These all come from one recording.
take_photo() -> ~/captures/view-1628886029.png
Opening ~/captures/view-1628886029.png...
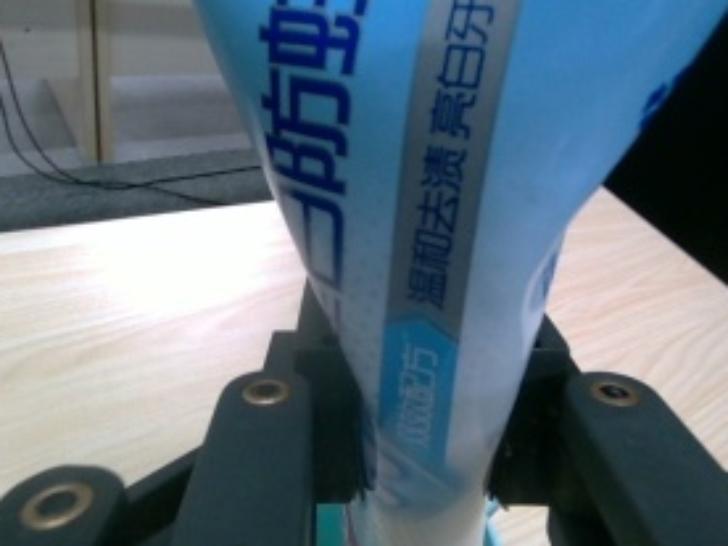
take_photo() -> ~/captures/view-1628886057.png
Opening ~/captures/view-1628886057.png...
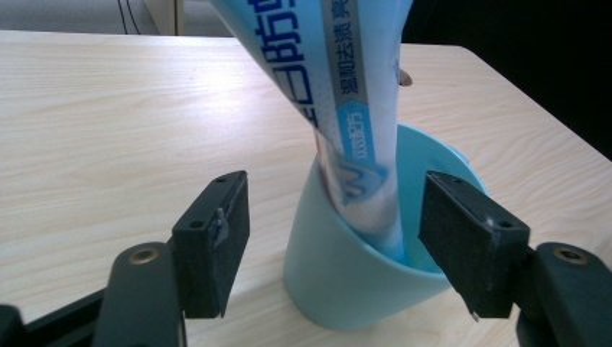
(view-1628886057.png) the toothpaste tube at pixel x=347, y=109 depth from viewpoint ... 2.9 inches
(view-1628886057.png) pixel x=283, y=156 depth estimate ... 10.6 inches
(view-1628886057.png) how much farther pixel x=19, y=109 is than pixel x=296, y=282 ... 2.0 inches
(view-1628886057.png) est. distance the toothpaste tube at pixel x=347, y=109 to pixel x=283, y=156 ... 7.8 inches
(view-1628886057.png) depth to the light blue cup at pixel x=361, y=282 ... 5.0 inches
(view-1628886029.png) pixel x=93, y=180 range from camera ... 53.3 inches
